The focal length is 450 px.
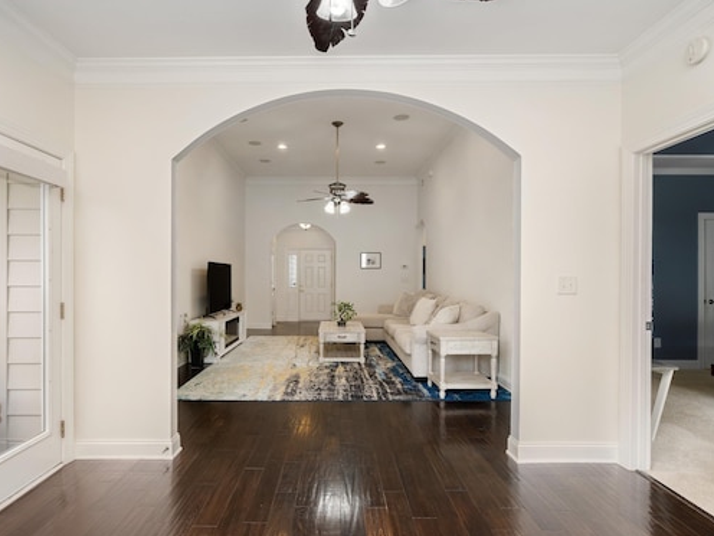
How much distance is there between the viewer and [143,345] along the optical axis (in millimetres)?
3096

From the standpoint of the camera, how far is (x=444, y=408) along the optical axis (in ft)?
14.3

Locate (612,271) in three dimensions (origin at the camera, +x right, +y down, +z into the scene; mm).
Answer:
(1767, 27, 3277)

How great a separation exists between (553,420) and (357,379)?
2516 millimetres

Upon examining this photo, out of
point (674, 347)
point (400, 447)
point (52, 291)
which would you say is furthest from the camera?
point (674, 347)

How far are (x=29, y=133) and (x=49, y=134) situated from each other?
20cm

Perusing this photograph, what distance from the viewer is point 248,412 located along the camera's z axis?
4.11 meters

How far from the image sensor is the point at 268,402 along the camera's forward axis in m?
4.42

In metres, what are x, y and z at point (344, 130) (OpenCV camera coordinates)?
(-0.18, -1.91, 6.35)

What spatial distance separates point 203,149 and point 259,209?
332 cm

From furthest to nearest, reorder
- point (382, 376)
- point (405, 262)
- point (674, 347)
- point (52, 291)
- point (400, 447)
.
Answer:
point (405, 262) → point (674, 347) → point (382, 376) → point (400, 447) → point (52, 291)

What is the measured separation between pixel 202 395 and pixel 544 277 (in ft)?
11.3

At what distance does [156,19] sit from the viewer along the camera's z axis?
2610mm

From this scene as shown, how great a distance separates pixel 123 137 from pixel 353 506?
2844mm

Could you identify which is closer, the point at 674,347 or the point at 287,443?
the point at 287,443

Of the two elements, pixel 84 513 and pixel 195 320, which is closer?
pixel 84 513

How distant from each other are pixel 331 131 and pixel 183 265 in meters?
2.75

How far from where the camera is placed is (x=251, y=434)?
141 inches

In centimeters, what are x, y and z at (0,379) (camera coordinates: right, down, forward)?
(-203, 64, 246)

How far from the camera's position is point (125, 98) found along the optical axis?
10.3 ft

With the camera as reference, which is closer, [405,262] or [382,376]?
[382,376]

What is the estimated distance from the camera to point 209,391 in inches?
188

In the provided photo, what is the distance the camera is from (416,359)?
5.39 metres
